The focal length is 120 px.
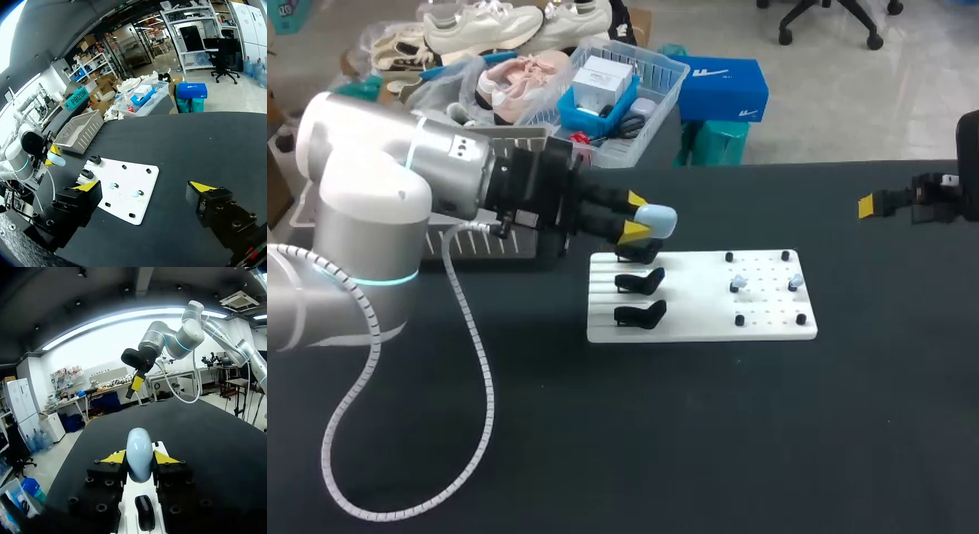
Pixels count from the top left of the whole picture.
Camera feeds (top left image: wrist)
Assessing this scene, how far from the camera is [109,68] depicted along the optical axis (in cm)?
325.7

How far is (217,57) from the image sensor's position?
150.9 cm

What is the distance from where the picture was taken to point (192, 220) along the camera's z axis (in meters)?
0.166

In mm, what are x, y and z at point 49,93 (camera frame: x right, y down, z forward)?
(-3352, -1627, 3594)

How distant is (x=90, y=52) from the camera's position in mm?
2941

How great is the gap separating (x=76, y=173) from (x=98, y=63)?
12.793 feet

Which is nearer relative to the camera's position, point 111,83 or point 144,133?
point 144,133

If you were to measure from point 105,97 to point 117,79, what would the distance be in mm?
1220

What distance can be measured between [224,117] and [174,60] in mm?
4544

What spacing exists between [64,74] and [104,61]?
227.2cm

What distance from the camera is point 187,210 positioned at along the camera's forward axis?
18.6 cm

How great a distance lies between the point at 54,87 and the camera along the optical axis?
3743 millimetres

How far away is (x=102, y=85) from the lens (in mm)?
2762

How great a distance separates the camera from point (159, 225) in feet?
0.622

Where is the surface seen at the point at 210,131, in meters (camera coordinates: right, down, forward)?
(0.223, -0.010, 0.292)

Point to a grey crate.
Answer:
[79, 131]

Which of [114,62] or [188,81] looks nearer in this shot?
[188,81]

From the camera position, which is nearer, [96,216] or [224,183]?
[224,183]
